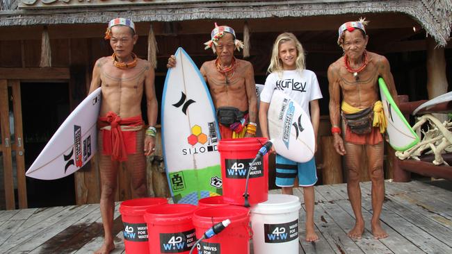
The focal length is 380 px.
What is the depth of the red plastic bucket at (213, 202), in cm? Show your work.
Edges: (198, 206), (228, 203)
Actual size: about 21.3 cm
Apparent size = sqrt((228 - 198)^2 + (206 - 203)^2) = 30 px
Distance from the camera = focal length * actual size / apparent size = 380 * 21.3 / 30 = 269.8 cm
